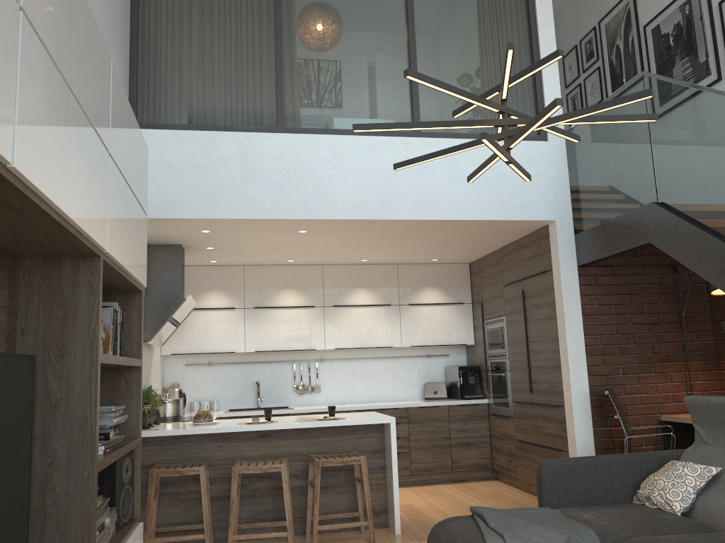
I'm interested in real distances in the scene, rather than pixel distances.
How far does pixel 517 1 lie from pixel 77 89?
4705mm

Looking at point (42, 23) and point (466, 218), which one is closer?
point (42, 23)

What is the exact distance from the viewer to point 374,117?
520cm

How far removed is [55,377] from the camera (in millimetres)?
2253

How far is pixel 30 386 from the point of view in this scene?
82.1 inches

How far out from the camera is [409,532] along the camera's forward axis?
4.71 meters

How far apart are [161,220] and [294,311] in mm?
2389

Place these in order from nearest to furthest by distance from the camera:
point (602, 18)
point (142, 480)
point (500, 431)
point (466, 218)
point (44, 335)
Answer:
1. point (44, 335)
2. point (142, 480)
3. point (466, 218)
4. point (500, 431)
5. point (602, 18)

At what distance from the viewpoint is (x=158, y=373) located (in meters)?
6.34

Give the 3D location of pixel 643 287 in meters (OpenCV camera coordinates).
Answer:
(2.41, 0.14, 5.37)

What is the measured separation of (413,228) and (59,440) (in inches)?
143

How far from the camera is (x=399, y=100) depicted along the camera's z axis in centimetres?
527

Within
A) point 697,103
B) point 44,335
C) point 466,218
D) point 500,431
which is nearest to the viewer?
point 44,335

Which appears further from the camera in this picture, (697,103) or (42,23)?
(697,103)

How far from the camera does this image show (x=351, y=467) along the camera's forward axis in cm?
488

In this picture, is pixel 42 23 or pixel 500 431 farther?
pixel 500 431

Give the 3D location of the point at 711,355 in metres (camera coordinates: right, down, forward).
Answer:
(2.98, 0.72, 5.37)

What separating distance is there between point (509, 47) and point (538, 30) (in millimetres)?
3928

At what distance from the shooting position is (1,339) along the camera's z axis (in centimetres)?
220

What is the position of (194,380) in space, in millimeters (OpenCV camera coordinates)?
(-1835, 1186, 6851)

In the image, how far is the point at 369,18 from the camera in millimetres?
5340

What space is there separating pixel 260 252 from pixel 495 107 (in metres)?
4.09

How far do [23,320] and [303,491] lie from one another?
9.97 ft
